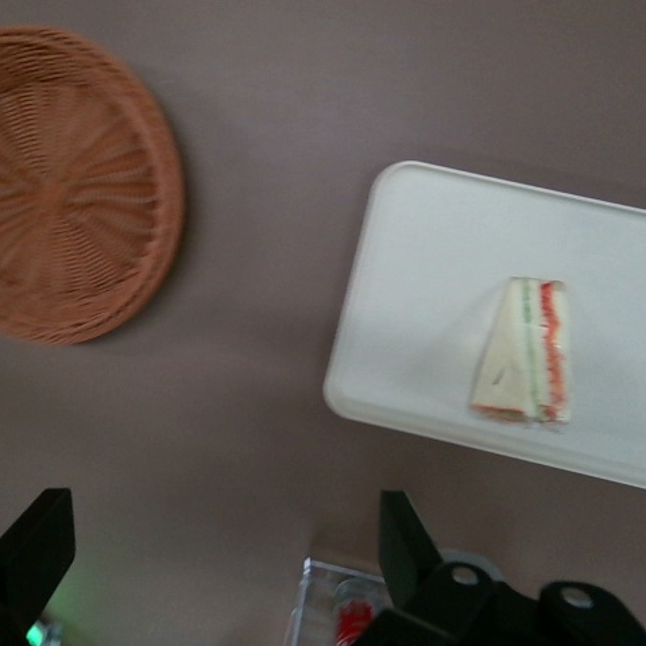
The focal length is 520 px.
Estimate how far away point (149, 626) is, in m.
0.663
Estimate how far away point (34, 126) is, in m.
0.523
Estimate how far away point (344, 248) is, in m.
0.523
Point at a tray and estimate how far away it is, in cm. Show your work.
Position in the image: (447, 235)
Edge pixels: (503, 453), (563, 194)
Size in the image = sqrt((563 - 503)^2 + (453 - 194)^2) = 266 px
Real size: about 26.5 cm
Depth = focal length * real size / size in the image = 520 * 26.5 / 266 = 51.8 cm
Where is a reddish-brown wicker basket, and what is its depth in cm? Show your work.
Position in the image: (42, 170)
Edge pixels: (41, 28), (41, 341)
Size in the image = 341 - 28 = 313 px
Real size: about 28.8 cm
Depth = focal length * real size / size in the image = 520 * 28.8 / 313 = 47.8 cm
